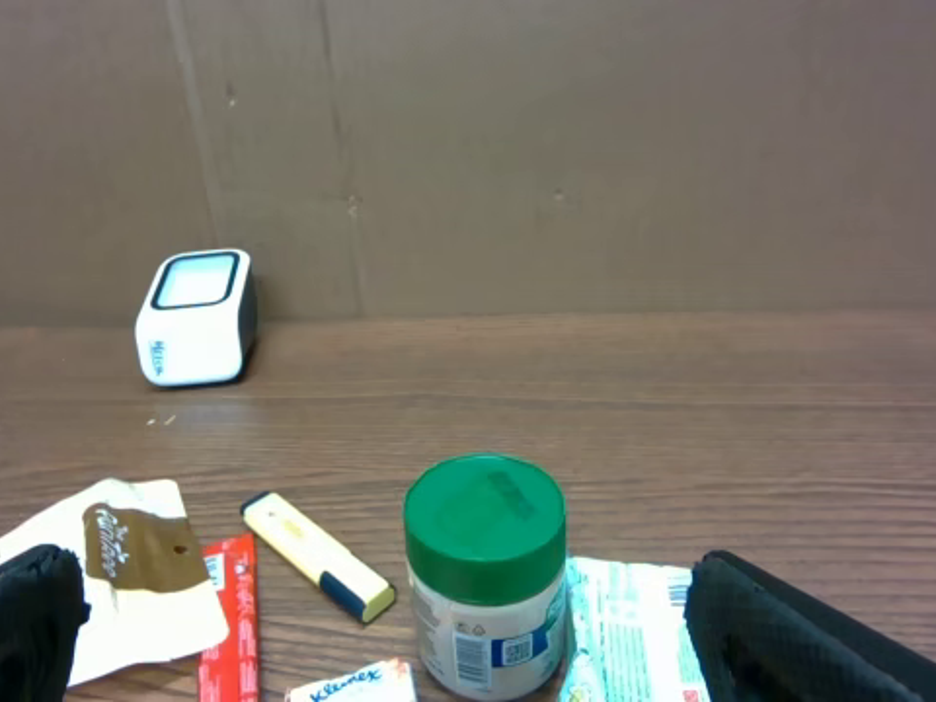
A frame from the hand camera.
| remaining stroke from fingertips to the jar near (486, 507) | 131 millimetres |
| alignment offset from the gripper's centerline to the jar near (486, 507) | 38 millimetres right; 91 millimetres down |
